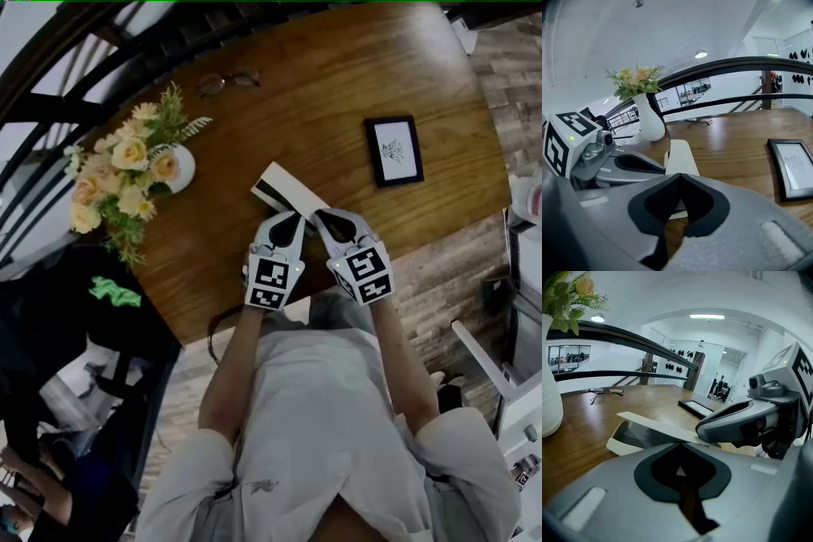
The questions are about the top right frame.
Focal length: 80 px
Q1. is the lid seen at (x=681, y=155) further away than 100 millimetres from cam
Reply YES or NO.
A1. YES

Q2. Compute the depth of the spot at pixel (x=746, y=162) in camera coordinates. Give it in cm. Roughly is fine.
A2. about 14 centimetres

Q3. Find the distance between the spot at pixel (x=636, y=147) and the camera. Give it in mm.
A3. about 375 millimetres

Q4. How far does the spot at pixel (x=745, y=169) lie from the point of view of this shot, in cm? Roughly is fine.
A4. about 13 centimetres

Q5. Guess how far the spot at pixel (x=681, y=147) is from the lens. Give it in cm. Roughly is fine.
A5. about 18 centimetres

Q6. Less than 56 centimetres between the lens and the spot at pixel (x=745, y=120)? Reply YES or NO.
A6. YES

